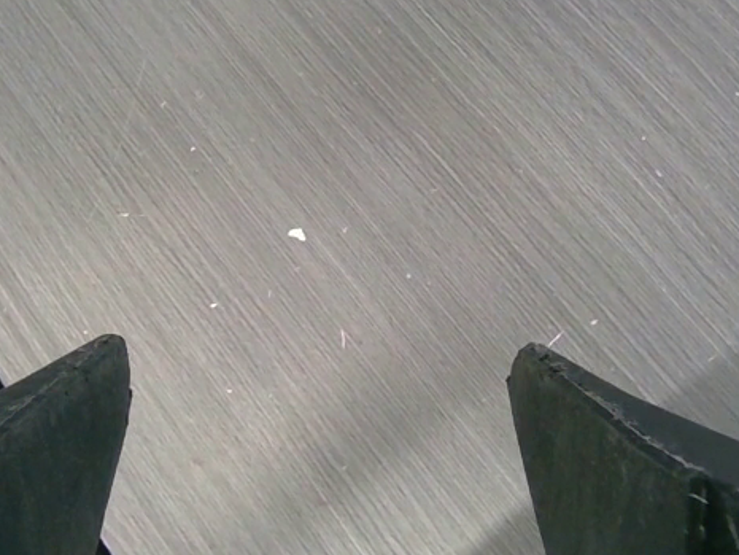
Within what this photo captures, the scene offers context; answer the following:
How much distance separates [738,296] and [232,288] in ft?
0.91

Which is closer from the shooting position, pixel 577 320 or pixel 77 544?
pixel 77 544

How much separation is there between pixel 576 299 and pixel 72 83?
0.33 m

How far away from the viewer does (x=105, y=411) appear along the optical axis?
5.15 inches

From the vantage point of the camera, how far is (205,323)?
0.39 metres

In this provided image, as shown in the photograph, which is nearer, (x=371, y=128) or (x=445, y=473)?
(x=445, y=473)

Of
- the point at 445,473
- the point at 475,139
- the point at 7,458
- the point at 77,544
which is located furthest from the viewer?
the point at 475,139

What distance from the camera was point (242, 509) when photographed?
37.4cm

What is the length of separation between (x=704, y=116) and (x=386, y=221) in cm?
18.6

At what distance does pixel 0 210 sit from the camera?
0.41 metres

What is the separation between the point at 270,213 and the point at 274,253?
2.3 cm

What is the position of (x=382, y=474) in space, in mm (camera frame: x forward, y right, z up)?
(373, 6, -107)

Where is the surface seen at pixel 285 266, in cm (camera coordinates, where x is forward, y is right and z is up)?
(39.2, -4.9, 0.6)

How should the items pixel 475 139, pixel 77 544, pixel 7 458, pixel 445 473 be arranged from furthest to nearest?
pixel 475 139 → pixel 445 473 → pixel 77 544 → pixel 7 458

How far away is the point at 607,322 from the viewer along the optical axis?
0.38 m

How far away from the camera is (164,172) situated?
0.40 meters

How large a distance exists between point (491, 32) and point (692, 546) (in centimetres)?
37.2

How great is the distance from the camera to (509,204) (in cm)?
39.0

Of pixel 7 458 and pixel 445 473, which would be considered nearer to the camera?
pixel 7 458

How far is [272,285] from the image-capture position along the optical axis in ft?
1.28

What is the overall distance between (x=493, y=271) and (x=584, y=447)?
0.920ft

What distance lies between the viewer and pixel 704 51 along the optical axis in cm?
39.7

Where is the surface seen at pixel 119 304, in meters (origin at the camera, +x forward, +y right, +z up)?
(0.393, -0.146, -0.016)
